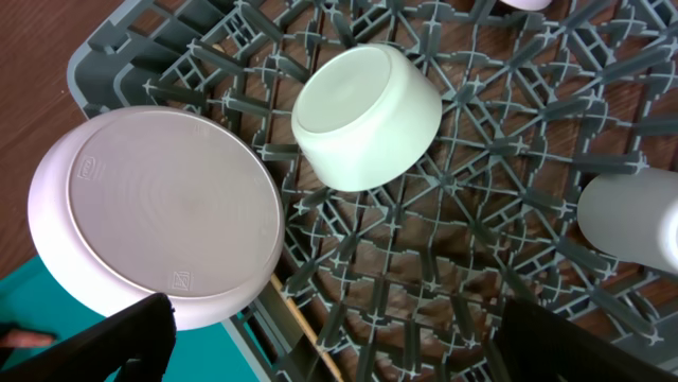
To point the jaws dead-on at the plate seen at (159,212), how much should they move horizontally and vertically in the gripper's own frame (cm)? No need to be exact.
Left: 12 centimeters / down: 4 centimeters.

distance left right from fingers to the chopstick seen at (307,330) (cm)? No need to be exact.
Left: 3 centimeters.

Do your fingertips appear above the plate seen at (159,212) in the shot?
No.

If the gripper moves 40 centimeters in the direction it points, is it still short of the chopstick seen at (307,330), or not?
No.

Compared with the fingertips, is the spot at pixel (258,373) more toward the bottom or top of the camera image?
Bottom.

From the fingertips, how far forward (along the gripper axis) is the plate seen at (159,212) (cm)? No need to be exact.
14 centimeters.

